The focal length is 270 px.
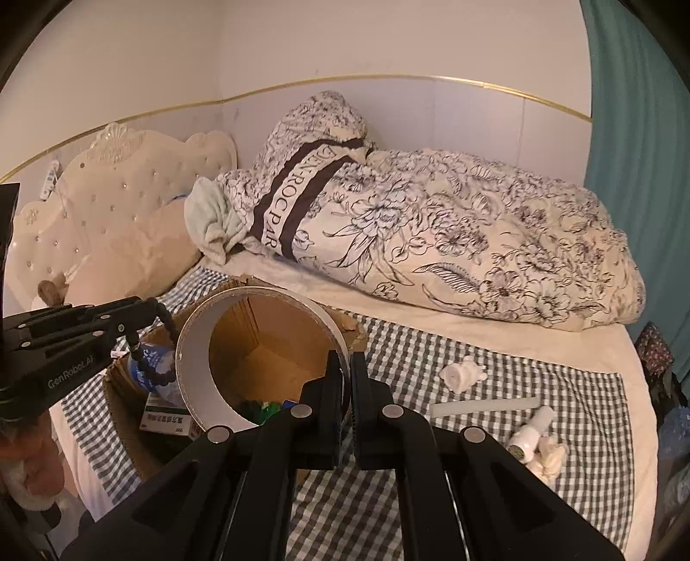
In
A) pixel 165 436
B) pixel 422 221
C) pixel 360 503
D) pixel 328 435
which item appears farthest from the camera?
pixel 422 221

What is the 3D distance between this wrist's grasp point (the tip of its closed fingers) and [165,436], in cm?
26.2

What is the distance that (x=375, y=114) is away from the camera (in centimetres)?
103.9

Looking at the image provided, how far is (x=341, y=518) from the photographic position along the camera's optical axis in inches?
8.96

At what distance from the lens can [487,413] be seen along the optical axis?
0.34 m

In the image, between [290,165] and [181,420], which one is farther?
[290,165]

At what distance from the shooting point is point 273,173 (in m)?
0.61

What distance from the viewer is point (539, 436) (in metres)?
0.25

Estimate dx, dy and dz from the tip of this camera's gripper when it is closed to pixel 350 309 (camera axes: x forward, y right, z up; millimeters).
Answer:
(422, 12, -4)

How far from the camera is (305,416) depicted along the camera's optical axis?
0.08m

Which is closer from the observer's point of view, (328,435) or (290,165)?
(328,435)

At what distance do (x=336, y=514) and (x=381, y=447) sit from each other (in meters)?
0.27

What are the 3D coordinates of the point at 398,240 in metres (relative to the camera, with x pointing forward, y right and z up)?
(0.517, 0.108, 0.098)

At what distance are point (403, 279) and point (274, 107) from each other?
135.0 cm

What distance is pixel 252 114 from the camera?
1305 millimetres

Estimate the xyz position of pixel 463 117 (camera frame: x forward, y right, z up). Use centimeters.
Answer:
(87.2, 50.3, 73.2)

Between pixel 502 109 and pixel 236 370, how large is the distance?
49.94 inches

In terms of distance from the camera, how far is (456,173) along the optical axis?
614 mm

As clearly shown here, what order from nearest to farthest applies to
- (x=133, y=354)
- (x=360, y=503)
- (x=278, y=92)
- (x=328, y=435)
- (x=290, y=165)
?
(x=328, y=435)
(x=133, y=354)
(x=360, y=503)
(x=290, y=165)
(x=278, y=92)

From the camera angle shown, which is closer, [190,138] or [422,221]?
[422,221]

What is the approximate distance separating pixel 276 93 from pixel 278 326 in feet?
4.69

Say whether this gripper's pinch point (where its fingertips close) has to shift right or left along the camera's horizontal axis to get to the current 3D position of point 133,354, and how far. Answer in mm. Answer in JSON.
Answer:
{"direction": "left", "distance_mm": 156}

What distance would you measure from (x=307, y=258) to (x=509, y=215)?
0.52 m

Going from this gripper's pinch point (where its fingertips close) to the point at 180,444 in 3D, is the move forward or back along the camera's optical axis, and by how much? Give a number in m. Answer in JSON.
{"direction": "forward", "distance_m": 0.095}

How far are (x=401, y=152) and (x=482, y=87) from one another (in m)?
0.55

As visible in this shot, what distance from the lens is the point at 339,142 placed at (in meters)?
0.69

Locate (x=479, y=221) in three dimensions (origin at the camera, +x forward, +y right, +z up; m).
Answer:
(0.517, 0.295, 0.149)
